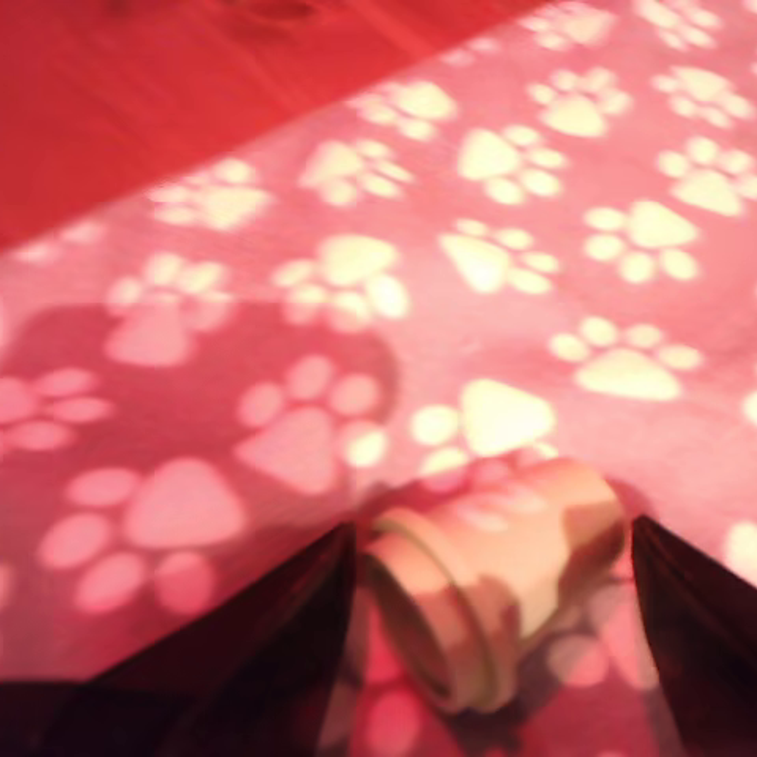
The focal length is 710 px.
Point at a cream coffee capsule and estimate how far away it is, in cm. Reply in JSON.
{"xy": [469, 576], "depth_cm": 10.5}
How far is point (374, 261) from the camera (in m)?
0.19
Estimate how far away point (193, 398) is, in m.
0.16
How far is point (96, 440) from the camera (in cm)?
15.5
